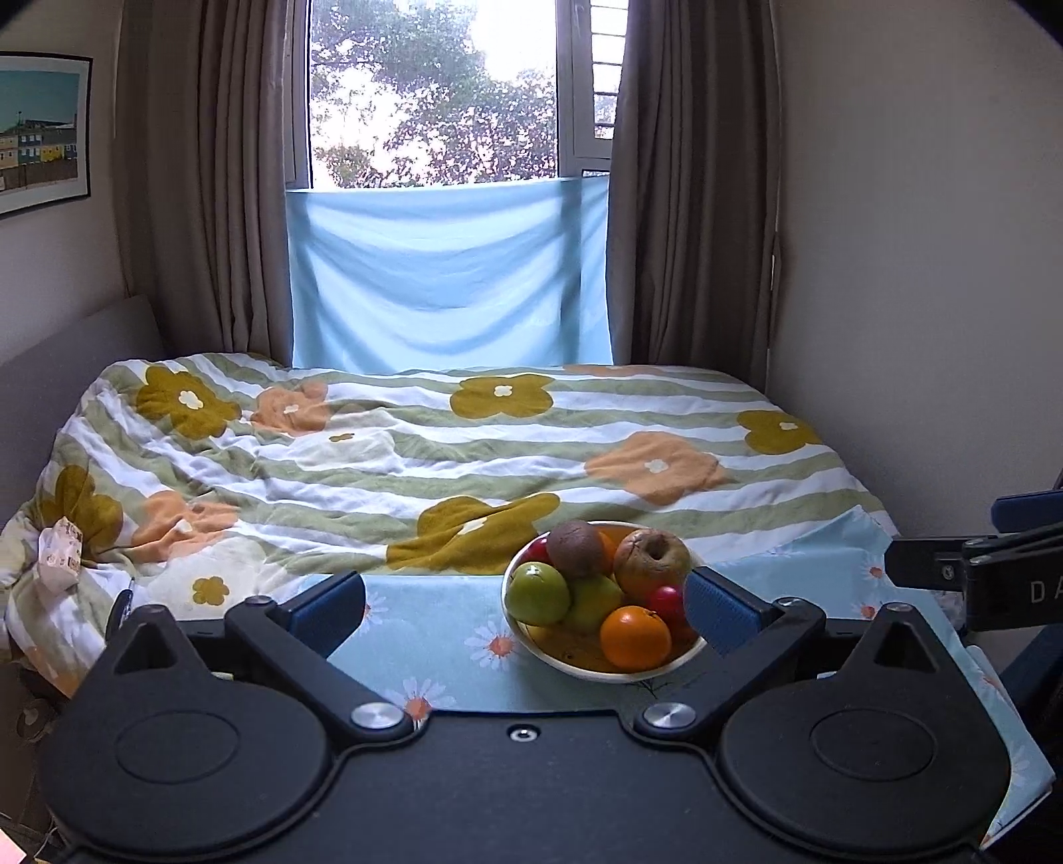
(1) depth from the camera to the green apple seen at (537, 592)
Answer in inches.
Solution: 15.3
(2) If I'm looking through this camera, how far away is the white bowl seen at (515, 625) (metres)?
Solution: 0.395
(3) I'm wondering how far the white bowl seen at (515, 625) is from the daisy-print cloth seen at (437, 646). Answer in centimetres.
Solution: 8.0
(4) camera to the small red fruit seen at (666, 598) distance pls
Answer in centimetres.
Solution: 38.8
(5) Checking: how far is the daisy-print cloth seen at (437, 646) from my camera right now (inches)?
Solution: 16.5
